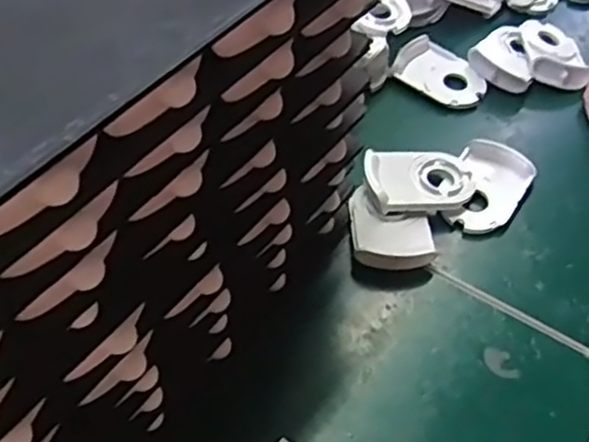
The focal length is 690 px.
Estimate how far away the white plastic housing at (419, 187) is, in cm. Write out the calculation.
Edge pixels: (364, 182), (475, 184)
Real size ≈ 8.4 cm
Size in the image = sqrt((475 - 364)^2 + (184 - 182)^2) = 111 px
Depth = focal length * real size / size in the image = 690 * 8.4 / 111 = 52.2 cm
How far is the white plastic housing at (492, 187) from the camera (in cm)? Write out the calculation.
Edge pixels: (508, 146), (464, 234)
Real size ≈ 7.7 cm
Size in the image = sqrt((508 - 464)^2 + (234 - 146)^2) = 98 px
Depth = focal length * real size / size in the image = 690 * 7.7 / 98 = 54.2 cm
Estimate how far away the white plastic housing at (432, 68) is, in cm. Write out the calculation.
Edge pixels: (399, 50), (480, 101)
Real size ≈ 8.4 cm
Size in the image = sqrt((480 - 399)^2 + (101 - 50)^2) = 96 px
Depth = focal length * real size / size in the image = 690 * 8.4 / 96 = 60.4 cm
